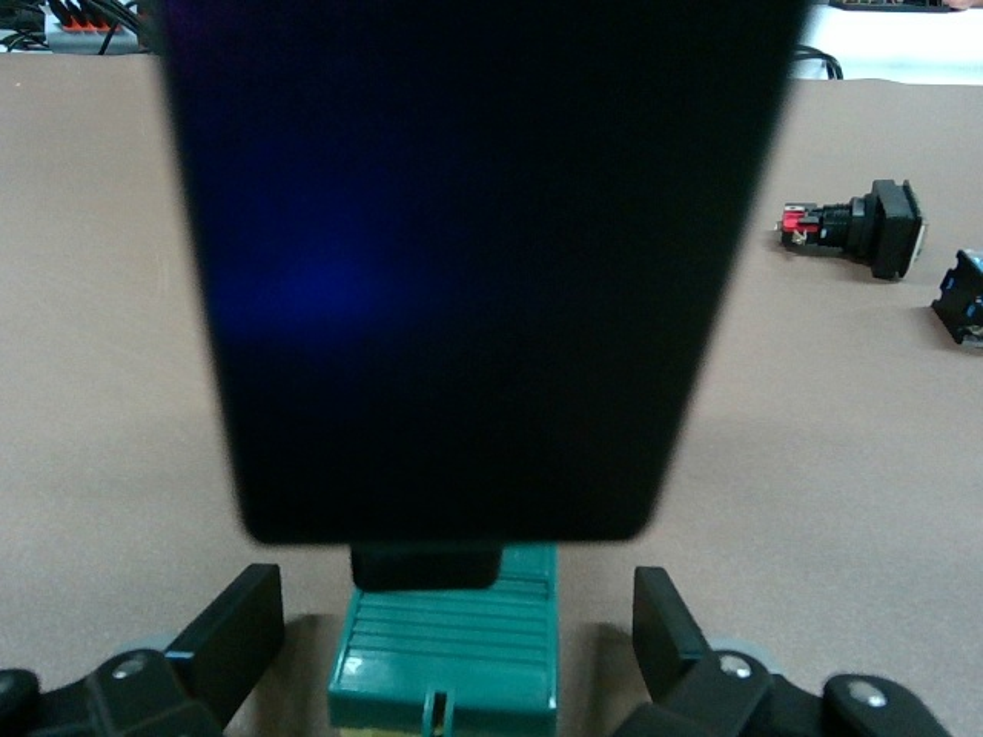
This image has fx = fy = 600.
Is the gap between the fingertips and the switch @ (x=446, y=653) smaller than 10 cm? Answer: yes
